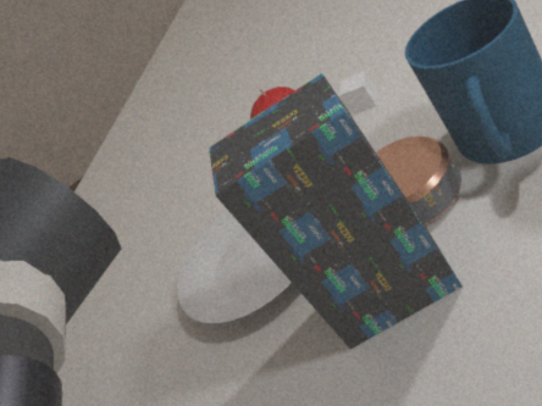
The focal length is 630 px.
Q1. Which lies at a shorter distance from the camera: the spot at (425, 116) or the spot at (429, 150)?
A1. The spot at (429, 150)

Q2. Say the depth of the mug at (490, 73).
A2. ~18.4 inches

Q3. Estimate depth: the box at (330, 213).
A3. ~16.1 inches

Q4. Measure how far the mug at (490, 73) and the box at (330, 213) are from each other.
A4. ~6.7 inches

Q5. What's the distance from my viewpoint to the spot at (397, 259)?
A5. ~17.3 inches

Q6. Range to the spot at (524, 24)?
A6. ~18.7 inches

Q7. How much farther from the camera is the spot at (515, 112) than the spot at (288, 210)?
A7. ~3.4 inches

